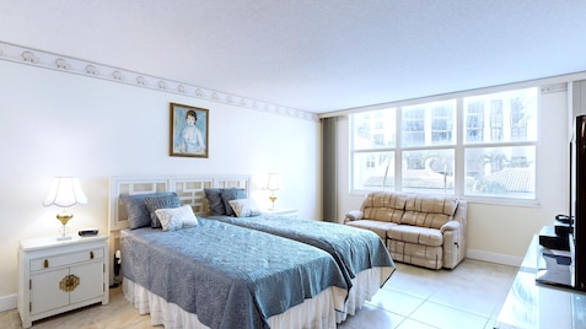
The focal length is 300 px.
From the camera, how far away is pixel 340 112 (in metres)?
5.94

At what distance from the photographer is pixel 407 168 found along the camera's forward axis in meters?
5.38

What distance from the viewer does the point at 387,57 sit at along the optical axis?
321 cm

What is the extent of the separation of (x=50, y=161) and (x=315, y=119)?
4.56 m

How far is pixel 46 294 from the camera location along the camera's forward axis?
231cm

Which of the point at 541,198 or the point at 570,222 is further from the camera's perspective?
the point at 541,198

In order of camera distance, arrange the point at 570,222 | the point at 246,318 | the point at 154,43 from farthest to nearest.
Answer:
the point at 154,43 → the point at 570,222 → the point at 246,318

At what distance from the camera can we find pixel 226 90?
427cm

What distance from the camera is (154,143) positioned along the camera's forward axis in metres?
3.59

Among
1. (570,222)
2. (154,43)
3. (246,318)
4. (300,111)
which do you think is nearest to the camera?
(246,318)

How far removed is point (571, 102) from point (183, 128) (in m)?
4.75

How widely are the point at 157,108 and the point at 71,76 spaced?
95cm

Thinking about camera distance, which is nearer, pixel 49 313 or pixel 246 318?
pixel 246 318

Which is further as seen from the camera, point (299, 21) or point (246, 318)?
point (299, 21)

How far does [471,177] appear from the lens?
481 cm

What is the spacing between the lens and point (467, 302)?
10.3 feet

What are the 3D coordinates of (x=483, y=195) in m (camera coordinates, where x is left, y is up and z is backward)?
(-2.71, -0.46, -4.70)

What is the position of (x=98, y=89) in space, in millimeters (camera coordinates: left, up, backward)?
(2142, 830, -3107)

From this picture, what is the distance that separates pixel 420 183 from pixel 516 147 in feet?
4.32

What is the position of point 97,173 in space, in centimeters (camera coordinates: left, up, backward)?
(215, -10, -308)

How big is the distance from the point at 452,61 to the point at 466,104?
173 cm

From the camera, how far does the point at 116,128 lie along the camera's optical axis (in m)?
3.24

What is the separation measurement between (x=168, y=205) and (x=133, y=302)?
3.36ft
